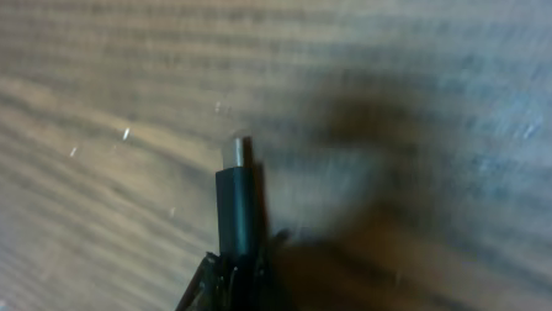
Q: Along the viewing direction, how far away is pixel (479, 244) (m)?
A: 0.091 m
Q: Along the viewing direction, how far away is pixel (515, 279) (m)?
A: 0.089 m
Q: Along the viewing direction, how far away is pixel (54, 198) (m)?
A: 0.119 m
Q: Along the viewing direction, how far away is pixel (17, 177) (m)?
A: 0.123 m
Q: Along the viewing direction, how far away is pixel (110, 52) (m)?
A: 0.115 m
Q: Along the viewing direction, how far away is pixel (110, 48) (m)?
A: 0.115 m
